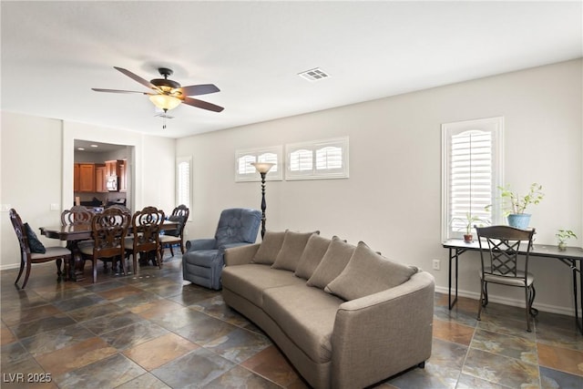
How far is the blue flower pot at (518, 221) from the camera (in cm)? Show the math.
Edge pixels: (507, 221), (530, 221)
Actual span ≈ 24.6 cm
Span in pixels = 530 - 507 = 23 px
Focal length ≈ 300 px
Distance from the camera = focal length · actual span / span in pixels = 300 · 24.6 / 23 = 320.9 cm
